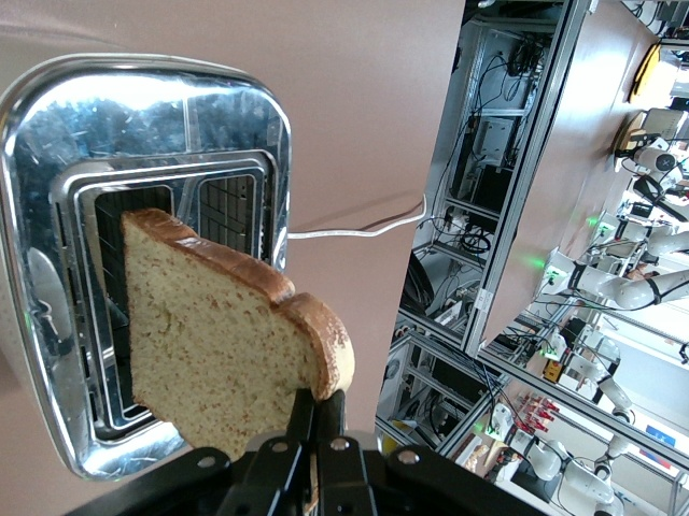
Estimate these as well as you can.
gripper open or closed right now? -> It's closed on a slice of bread.
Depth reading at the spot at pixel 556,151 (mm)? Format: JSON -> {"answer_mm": 1296}
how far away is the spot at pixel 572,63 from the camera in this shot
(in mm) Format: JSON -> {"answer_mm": 1099}
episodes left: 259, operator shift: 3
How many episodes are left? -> There are 259 episodes left.
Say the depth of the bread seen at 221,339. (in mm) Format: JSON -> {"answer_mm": 173}
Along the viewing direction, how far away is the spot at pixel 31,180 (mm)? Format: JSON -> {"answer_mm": 162}
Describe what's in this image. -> A black gripper holds a slice of bread at the slots of a shiny metal toaster on a plain tabletop, with white robot arms and metal frames full of cables in the background.
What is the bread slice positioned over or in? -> It's at the slot of the shiny metal toaster.
